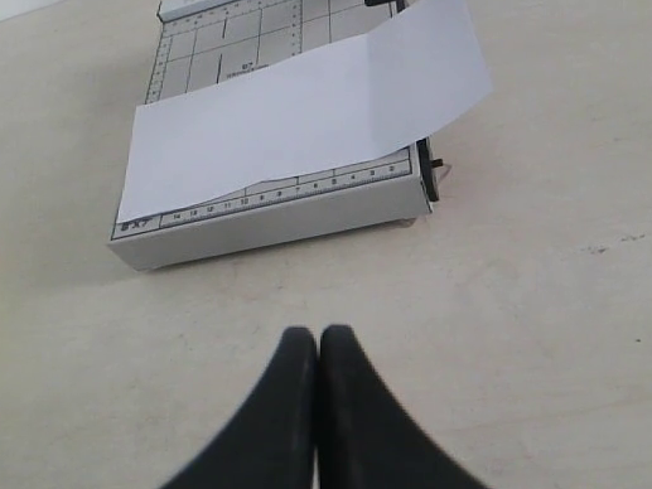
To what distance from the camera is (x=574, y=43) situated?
0.37 m

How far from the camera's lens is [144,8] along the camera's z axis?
56.1 cm

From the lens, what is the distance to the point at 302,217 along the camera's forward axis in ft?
1.07

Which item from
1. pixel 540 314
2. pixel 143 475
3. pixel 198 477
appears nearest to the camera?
pixel 198 477

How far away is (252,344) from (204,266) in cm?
6.3

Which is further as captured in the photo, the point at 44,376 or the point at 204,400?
the point at 44,376

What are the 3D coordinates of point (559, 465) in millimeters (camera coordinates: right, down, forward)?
(90, 85, 252)

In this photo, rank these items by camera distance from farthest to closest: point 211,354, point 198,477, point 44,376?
point 44,376 > point 211,354 > point 198,477

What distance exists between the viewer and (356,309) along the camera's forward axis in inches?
12.47

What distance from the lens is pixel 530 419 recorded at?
10.38 inches

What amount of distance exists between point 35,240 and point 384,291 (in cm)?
25.4

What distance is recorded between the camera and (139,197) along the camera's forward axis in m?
0.36

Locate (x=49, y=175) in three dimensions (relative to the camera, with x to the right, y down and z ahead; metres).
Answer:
(-0.206, -0.051, 0.462)

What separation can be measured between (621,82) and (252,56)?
0.723ft

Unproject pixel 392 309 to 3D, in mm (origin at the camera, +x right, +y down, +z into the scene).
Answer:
(33, 32, 310)

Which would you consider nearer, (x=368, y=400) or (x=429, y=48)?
(x=368, y=400)

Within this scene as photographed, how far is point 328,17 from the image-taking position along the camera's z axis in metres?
0.40

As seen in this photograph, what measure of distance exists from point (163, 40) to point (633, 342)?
358mm

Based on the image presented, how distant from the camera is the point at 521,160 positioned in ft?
1.09

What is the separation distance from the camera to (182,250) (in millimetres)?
350

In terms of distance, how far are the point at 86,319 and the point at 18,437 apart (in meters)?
0.07

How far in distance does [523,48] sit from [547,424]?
22.7 cm
